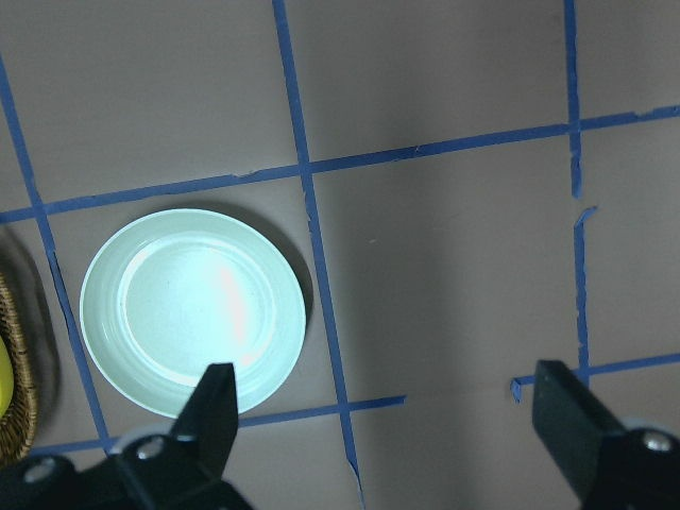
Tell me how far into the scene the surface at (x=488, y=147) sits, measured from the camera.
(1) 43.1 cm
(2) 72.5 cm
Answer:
(1)
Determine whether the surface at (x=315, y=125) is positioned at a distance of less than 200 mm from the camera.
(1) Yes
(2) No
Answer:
(2)
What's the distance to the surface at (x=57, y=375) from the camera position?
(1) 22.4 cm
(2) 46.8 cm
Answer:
(2)
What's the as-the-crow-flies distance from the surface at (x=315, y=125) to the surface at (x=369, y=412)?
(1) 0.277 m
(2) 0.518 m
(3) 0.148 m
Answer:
(1)
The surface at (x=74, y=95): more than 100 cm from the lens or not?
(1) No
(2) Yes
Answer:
(1)
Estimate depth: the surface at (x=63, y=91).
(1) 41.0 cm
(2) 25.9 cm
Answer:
(1)
